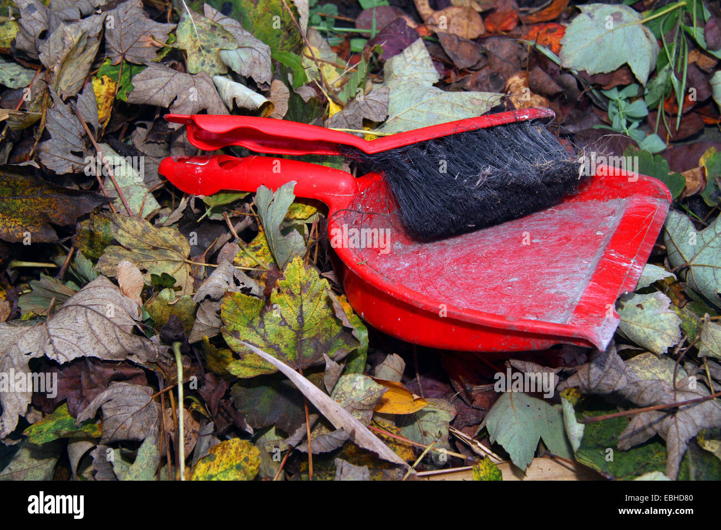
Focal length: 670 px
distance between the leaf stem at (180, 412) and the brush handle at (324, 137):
19 cm
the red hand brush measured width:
7 cm
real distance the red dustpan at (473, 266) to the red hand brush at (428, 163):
7 cm
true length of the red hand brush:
28 cm
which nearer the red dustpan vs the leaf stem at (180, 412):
The leaf stem
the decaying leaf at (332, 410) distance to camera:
37 cm
